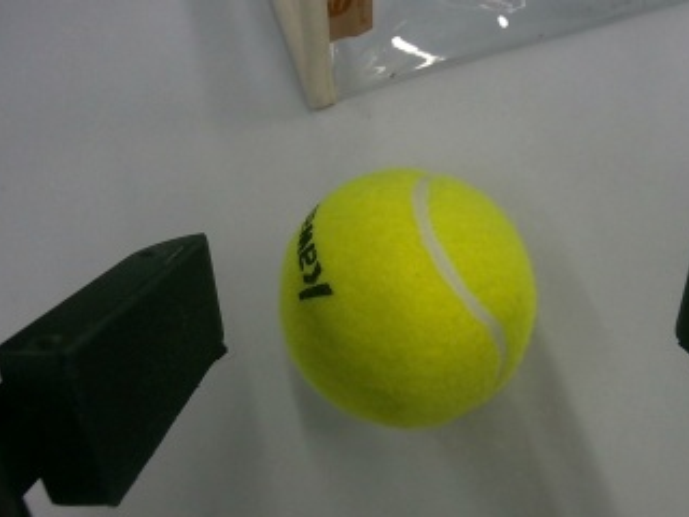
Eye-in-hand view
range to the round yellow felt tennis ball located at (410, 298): 0.095 m.
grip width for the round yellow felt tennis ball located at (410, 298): 0.060 m.
